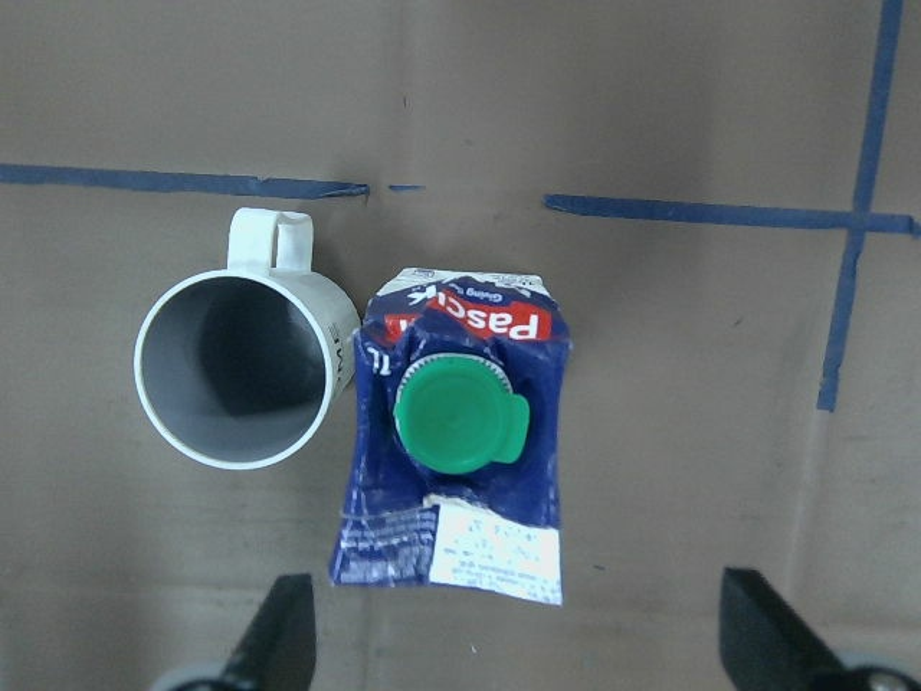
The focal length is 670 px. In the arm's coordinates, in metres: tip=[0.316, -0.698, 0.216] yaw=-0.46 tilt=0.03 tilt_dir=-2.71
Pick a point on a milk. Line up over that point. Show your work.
Milk: pixel (461, 475)
Spot straight below the gripper: (510, 554)
Gap right in the picture ~ -0.013 m
Gap up in the picture ~ 0.019 m
Picture right, in the arm's axes = (cos(yaw), sin(yaw)) = (cos(-0.46), sin(-0.46)) = (0.896, -0.444)
Picture up, in the arm's axes = (-sin(yaw), cos(yaw)) = (0.444, 0.896)
Move = gap right * picture right + gap up * picture up = -0.013 * (0.896, -0.444) + 0.019 * (0.444, 0.896) = (-0.003, 0.023) m
Goal = tip + move = (0.316, -0.698) + (-0.003, 0.023) = (0.313, -0.675) m
Distance to move = sqrt((-0.003)**2 + 0.023**2) = 0.023 m
Lined up before moving (within 0.02 m)? 0.023 >= 0.02, so no
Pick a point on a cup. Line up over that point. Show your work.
Cup: pixel (245, 373)
Spot straight below the gripper: (510, 554)
Gap right in the picture ~ -0.133 m
Gap up in the picture ~ 0.022 m
Picture right, in the arm's axes = (cos(yaw), sin(yaw)) = (cos(-0.46), sin(-0.46)) = (0.896, -0.444)
Picture up, in the arm's axes = (-sin(yaw), cos(yaw)) = (0.444, 0.896)
Move = gap right * picture right + gap up * picture up = -0.133 * (0.896, -0.444) + 0.022 * (0.444, 0.896) = (-0.109, 0.079) m
Goal = tip + move = (0.316, -0.698) + (-0.109, 0.079) = (0.207, -0.619) m
Distance to move = sqrt((-0.109)**2 + 0.079**2) = 0.135 m
Lined up before moving (within 0.02 m)? 0.135 >= 0.02, so no
